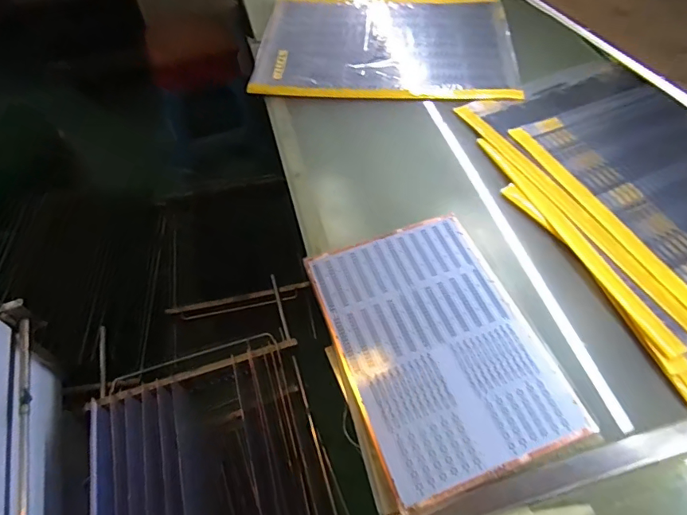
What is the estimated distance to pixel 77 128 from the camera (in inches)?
81.84

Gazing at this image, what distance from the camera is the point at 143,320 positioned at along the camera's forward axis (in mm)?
1345

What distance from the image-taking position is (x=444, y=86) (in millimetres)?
999

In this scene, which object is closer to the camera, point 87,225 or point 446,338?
point 446,338

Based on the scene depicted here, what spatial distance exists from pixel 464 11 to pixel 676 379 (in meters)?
0.95

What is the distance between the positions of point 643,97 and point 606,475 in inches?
29.45

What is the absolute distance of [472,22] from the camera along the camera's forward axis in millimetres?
1126

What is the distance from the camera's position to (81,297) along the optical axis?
1.21 m

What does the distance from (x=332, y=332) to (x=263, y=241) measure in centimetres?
81.9

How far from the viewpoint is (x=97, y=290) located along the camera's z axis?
3.932 ft

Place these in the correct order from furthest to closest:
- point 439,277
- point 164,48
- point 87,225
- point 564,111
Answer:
point 164,48 > point 87,225 > point 564,111 > point 439,277

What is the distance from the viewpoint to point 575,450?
0.59 meters

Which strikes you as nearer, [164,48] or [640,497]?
[640,497]

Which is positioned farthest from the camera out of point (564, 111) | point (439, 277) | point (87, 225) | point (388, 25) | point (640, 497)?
point (87, 225)

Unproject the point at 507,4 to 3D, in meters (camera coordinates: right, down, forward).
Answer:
(0.403, -0.622, 1.134)

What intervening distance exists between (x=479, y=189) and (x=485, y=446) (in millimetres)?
781

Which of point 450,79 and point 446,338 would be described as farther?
point 450,79

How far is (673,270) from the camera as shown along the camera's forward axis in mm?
704

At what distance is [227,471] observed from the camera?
1033mm

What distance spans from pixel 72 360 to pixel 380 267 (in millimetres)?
826

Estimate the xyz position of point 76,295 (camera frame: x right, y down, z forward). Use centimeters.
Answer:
(-68.1, 9.7, 121.3)

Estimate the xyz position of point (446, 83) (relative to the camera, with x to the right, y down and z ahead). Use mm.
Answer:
(225, -378, 1008)

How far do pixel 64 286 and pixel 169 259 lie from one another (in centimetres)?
33.2
